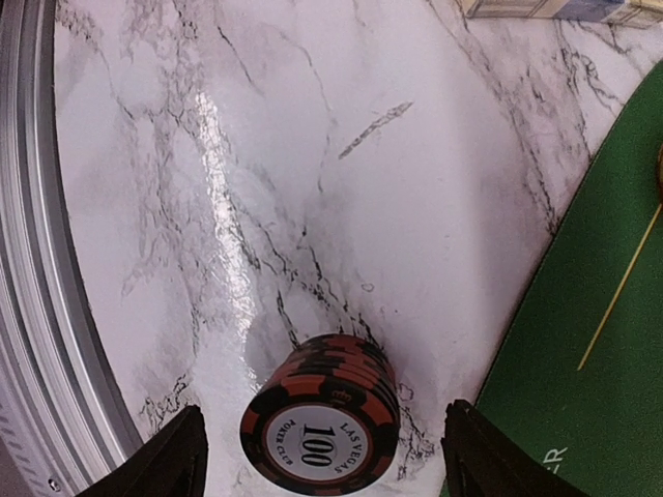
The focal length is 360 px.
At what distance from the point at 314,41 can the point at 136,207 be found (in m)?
0.083

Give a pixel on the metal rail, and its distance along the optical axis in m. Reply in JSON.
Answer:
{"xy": [42, 311], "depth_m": 0.127}

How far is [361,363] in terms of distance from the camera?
8.9 cm

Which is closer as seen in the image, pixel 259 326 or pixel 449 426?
pixel 449 426

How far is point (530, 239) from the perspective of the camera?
0.339 feet

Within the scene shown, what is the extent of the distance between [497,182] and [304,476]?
0.103 meters

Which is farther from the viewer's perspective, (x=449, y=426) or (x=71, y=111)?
(x=71, y=111)

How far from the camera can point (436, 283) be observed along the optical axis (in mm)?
108

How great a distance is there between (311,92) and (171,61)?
5.3 cm

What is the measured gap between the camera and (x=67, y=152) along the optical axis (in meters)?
0.114

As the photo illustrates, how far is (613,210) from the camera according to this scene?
0.319 ft

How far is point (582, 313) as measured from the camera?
0.337ft

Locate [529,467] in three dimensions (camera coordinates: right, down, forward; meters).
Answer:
(0.044, 0.047, 0.056)

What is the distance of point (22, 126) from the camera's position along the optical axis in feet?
0.380

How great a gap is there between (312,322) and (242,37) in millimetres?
98

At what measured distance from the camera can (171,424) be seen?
0.079 metres

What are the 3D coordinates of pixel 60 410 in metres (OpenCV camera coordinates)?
(-0.134, 0.084, 0.134)
